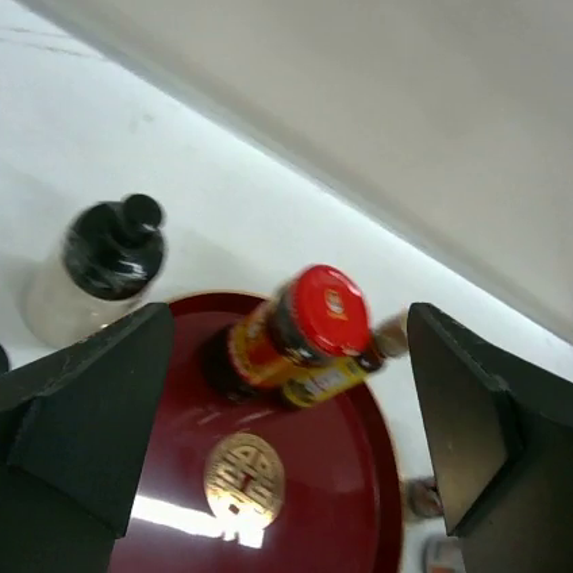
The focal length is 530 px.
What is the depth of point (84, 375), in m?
0.09
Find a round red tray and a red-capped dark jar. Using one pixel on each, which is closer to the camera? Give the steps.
Round red tray: pixel (337, 522), depth ≈ 43.6 cm
Red-capped dark jar: pixel (312, 323), depth ≈ 33.2 cm
Depths: 33.2 < 43.6
Closer: red-capped dark jar
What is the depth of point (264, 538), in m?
0.39
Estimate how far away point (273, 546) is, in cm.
39.3
